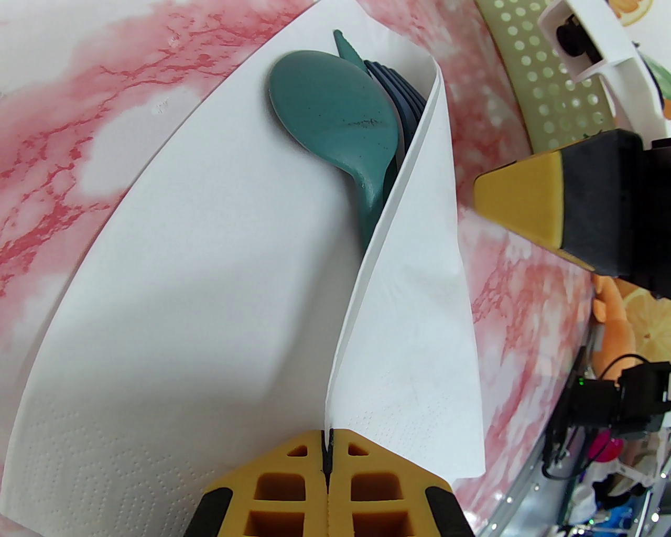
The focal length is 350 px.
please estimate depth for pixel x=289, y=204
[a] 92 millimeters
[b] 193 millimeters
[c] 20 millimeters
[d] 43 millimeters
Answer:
a
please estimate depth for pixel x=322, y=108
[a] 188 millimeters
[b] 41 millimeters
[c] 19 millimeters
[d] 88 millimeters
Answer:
d
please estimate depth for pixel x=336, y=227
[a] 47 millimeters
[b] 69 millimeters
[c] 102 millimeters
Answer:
c
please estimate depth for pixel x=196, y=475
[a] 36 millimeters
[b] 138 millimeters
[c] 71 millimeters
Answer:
c
